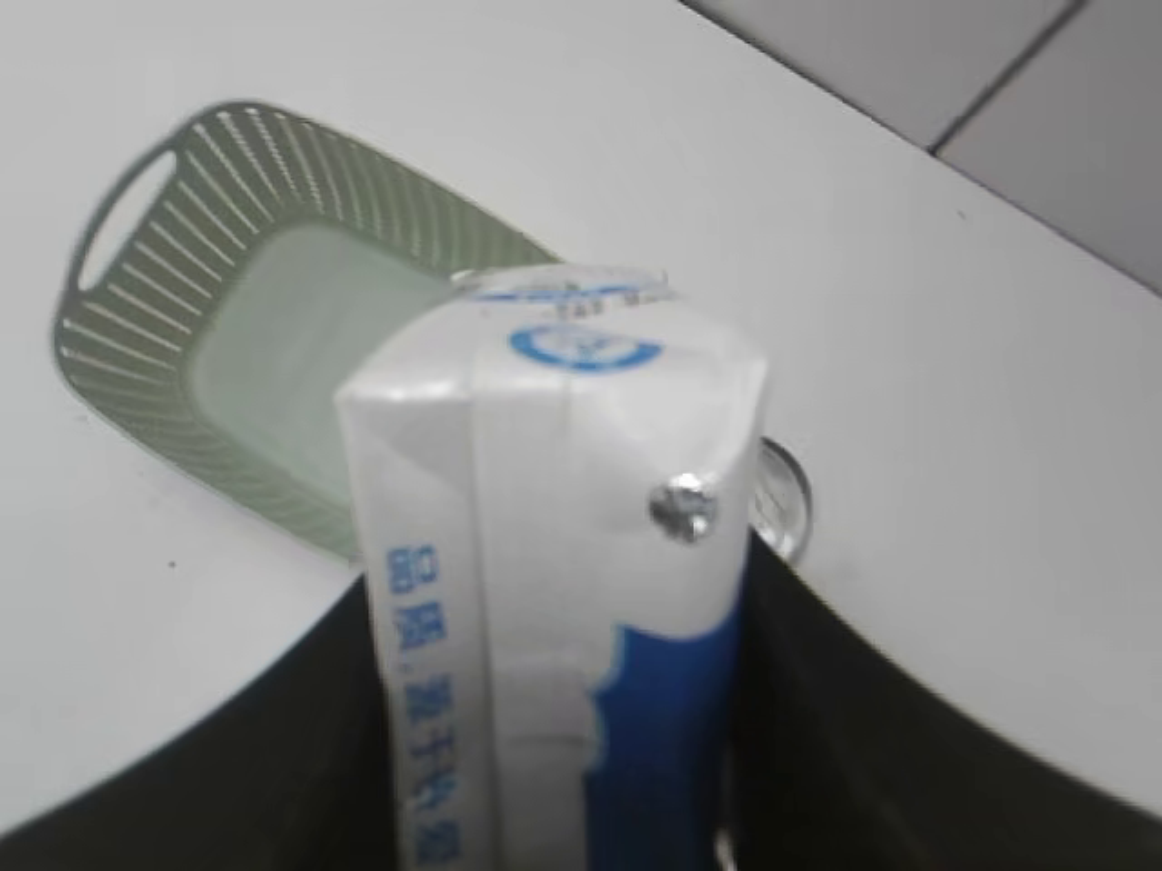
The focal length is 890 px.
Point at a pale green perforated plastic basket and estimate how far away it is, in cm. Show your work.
Position in the image: (287, 245)
Edges: (178, 465), (377, 153)
Apparent span = √((377 − 178)² + (465 − 153)²) = 370 px
Real span ≈ 17.3 cm
Distance from the camera = focal length × real span ÷ apparent span = 890 × 17.3 ÷ 370 = 41.6 cm
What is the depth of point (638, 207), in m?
0.472
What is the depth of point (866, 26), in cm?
45.2
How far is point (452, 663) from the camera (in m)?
0.082
